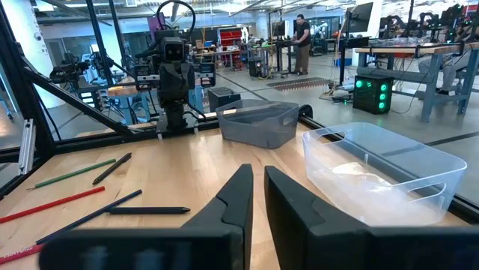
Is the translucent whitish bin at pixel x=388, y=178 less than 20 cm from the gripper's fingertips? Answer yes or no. No
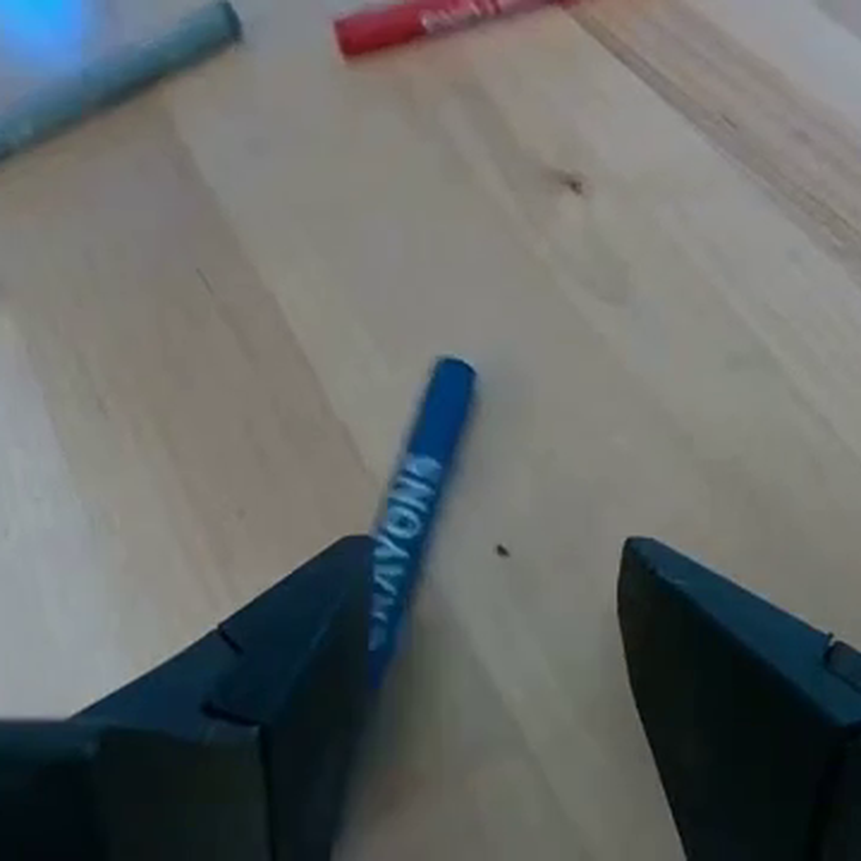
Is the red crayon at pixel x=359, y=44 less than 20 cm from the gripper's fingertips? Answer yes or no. Yes
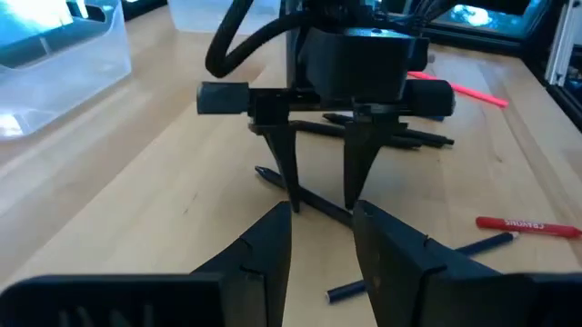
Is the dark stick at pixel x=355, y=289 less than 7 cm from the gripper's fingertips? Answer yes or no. No
